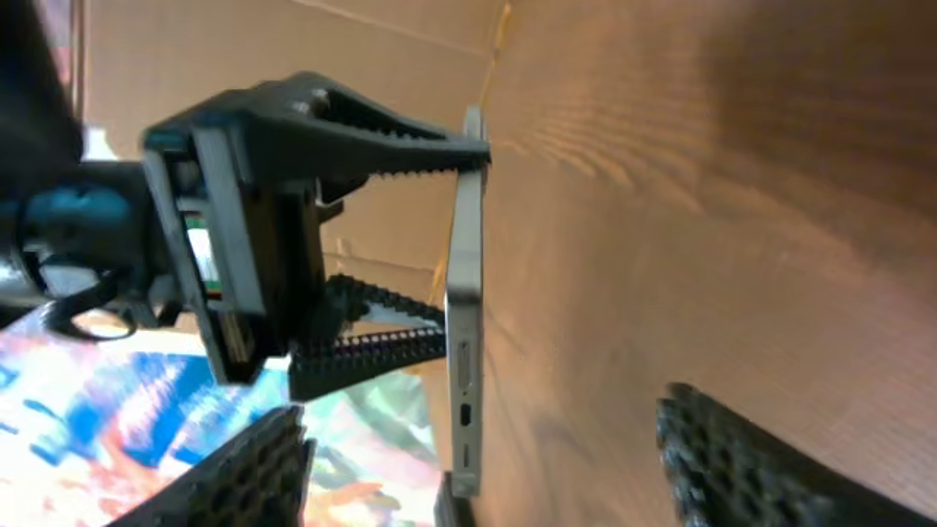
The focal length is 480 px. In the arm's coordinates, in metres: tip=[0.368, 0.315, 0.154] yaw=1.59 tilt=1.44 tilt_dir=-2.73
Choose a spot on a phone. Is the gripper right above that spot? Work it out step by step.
Phone: pixel (464, 337)
Going straight down, the gripper lands: right of the image
Gap right in the image: about -0.003 m
Gap up in the image: about 0.024 m
Image right, in the arm's axes = (cos(yaw), sin(yaw)) = (cos(1.59), sin(1.59)) = (-0.019, 1.000)
Image up, in the arm's axes = (-sin(yaw), cos(yaw)) = (-1.000, -0.019)
Move = gap right * image right + gap up * image up = -0.003 * (-0.019, 1.000) + 0.024 * (-1.000, -0.019) = (-0.024, -0.003) m
Goal = tip + move = (0.368, 0.315) + (-0.024, -0.003) = (0.344, 0.312) m
Distance to move = sqrt((-0.024)^2 + (-0.003)^2) = 0.024 m
Lined up (within 0.02 m)? 0.024 >= 0.02, so no
